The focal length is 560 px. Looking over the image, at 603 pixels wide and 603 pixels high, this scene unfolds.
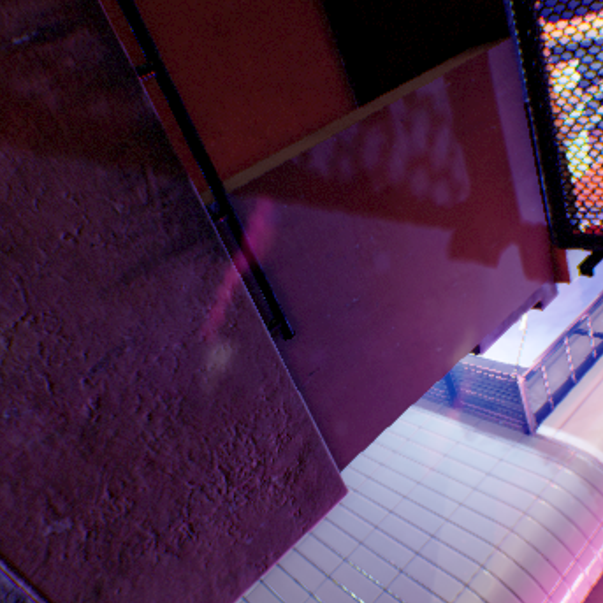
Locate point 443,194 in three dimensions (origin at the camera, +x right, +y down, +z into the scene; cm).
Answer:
(68, -49, 266)

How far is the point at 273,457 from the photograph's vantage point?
2136 millimetres

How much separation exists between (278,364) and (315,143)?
88 cm

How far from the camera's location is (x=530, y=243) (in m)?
3.09

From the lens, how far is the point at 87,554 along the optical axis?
178cm

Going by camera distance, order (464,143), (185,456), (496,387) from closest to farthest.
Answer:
1. (185,456)
2. (464,143)
3. (496,387)

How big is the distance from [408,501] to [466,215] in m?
5.13

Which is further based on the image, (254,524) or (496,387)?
(496,387)

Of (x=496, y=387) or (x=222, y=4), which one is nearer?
(x=222, y=4)

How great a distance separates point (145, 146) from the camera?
5.77 ft

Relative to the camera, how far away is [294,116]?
357cm

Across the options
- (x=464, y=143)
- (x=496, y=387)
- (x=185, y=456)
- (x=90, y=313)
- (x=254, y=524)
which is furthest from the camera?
(x=496, y=387)

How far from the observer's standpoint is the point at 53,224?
1.65m

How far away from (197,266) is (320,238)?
0.60 metres

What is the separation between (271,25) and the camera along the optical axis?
3.42 m

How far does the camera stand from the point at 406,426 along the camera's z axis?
8195mm

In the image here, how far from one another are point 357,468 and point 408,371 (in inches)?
219

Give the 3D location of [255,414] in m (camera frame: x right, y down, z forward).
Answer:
(-0.16, 0.42, 2.07)

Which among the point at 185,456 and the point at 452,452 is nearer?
the point at 185,456

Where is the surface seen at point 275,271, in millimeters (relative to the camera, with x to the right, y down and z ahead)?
(-90, -104, 2194)

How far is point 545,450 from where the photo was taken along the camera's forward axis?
668cm

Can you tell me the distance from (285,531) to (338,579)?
15.5 feet

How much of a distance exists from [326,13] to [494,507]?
5381 millimetres
